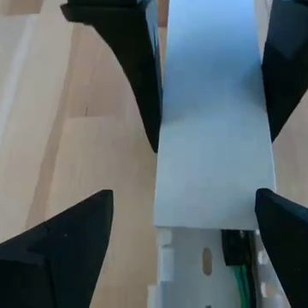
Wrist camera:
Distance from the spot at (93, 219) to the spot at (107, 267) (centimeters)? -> 5.4 cm.
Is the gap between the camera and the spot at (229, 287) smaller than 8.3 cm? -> No.
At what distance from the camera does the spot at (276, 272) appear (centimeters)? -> 8.9 cm.
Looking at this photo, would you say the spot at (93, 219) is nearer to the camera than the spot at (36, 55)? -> Yes.
